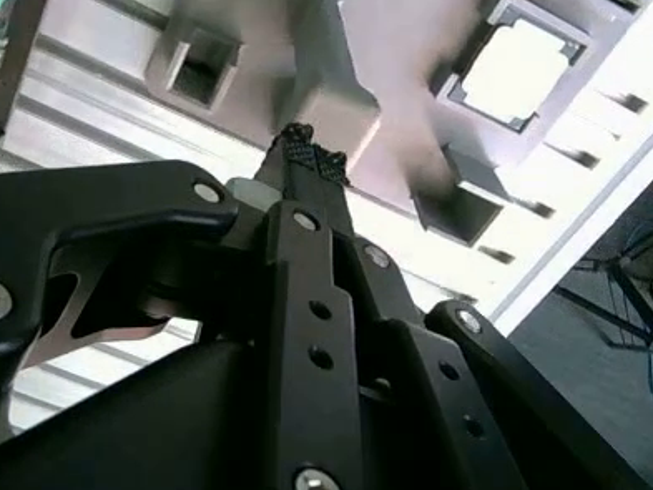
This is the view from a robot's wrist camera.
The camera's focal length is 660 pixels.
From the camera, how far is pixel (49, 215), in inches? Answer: 3 inches
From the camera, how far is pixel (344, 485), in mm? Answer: 67 millimetres
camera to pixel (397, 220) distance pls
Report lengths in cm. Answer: 42 centimetres
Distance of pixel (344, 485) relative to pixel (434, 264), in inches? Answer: 15 inches
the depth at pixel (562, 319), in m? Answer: 1.59 metres
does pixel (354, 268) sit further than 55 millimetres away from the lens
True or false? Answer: True
